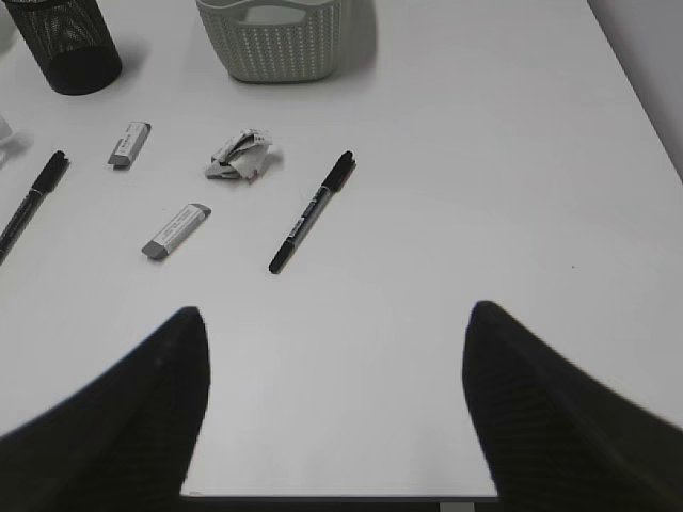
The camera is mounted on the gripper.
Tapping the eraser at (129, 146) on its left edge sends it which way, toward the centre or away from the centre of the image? toward the centre
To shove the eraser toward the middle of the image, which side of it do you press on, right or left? left
